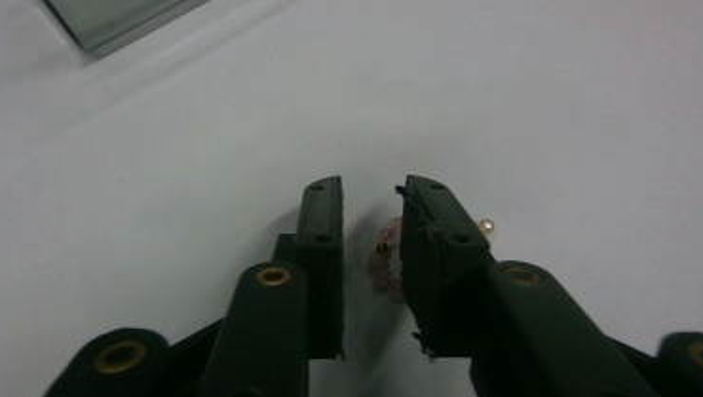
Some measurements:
Check whether the distance from the camera to the surface at (392,340) exceeds 20 centimeters.
Answer: no
Check whether the distance from the camera to the surface at (455,78) exceeds 30 centimeters.
Answer: no
Check whether the distance from the camera to the surface at (308,223) exceeds 4 centimeters.
Answer: yes
Check whether the distance from the camera to the surface at (113,162) exceeds 30 centimeters.
Answer: no
Check whether the distance from the camera to the surface at (196,139) exceeds 8 centimeters.
Answer: yes
Check whether the distance from the camera to the surface at (76,225) exceeds 6 centimeters.
Answer: yes
